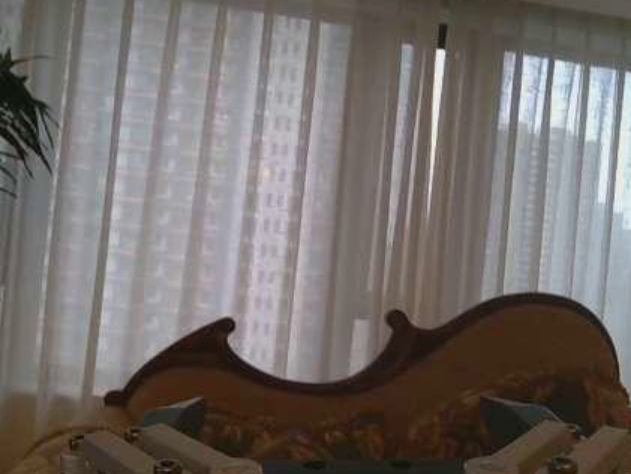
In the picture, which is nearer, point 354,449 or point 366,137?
point 354,449

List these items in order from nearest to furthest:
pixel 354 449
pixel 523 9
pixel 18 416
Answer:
pixel 354 449 < pixel 18 416 < pixel 523 9

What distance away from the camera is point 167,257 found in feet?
7.936

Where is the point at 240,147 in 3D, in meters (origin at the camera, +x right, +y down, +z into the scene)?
(-0.312, -0.373, 2.487)

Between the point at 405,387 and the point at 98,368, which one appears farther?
the point at 98,368

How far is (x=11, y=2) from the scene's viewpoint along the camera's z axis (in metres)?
2.425

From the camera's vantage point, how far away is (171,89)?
2.465m

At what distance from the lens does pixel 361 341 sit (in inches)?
98.88

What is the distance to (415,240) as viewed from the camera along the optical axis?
8.464 ft

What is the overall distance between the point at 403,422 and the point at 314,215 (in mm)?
1063

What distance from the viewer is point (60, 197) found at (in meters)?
2.384

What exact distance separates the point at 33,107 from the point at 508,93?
1.968m

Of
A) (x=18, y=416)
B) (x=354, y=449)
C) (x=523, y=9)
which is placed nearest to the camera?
(x=354, y=449)

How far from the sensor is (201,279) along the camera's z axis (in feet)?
7.980

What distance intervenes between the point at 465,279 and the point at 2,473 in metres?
2.084

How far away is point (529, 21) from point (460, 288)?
49.71 inches

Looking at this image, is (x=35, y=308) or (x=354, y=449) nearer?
(x=354, y=449)

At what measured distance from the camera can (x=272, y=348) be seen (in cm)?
245.7

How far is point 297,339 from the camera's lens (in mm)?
2473

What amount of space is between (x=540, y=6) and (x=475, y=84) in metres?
0.478

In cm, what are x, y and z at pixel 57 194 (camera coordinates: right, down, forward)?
(-104.5, -17.3, 238.4)

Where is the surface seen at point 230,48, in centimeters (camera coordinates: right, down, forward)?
(-35.7, -78.8, 250.7)

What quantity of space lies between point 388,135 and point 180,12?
3.330 feet
